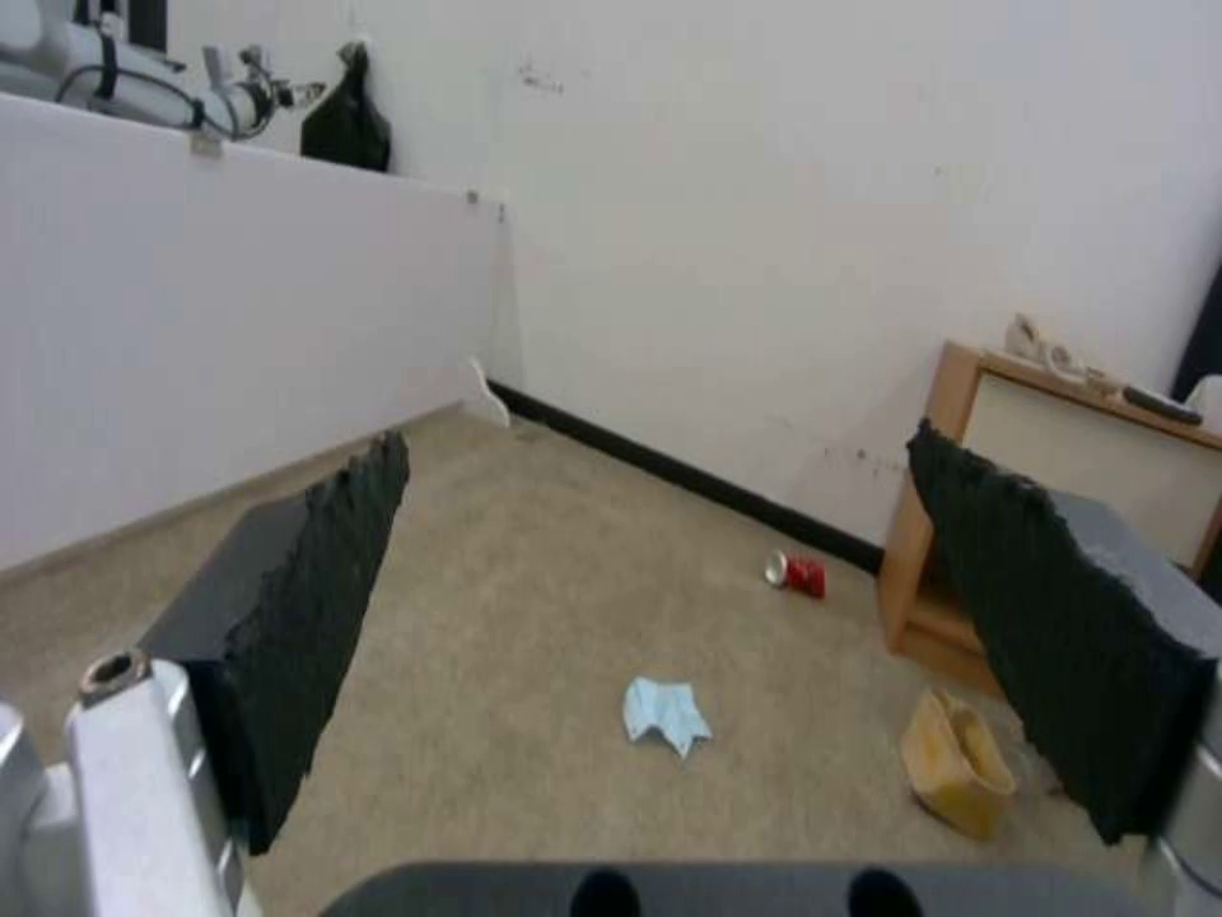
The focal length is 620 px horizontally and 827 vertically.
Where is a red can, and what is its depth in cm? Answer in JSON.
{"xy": [787, 571], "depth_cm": 124.2}
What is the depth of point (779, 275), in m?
1.41
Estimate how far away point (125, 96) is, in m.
0.97
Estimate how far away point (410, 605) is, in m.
0.89
